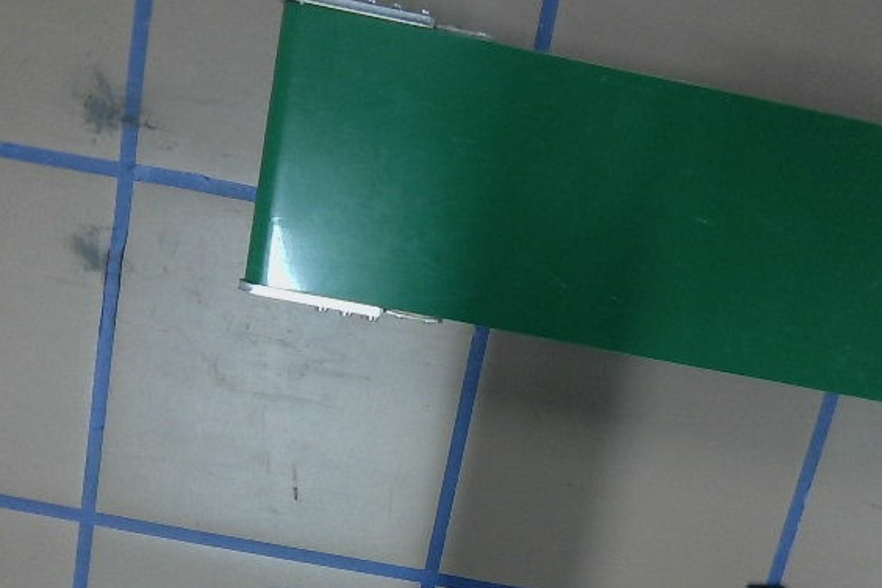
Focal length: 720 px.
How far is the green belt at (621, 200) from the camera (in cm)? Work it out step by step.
Physical size ~ 14.9 cm
Edges: (597, 347), (643, 75)
Size in the image = sqrt((643 - 597)**2 + (347 - 75)**2) = 276 px
Depth = focal length * physical size / size in the image = 720 * 14.9 / 276 = 38.9 cm
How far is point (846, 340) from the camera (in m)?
0.41
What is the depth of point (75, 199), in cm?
46.4
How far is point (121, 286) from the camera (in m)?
0.47
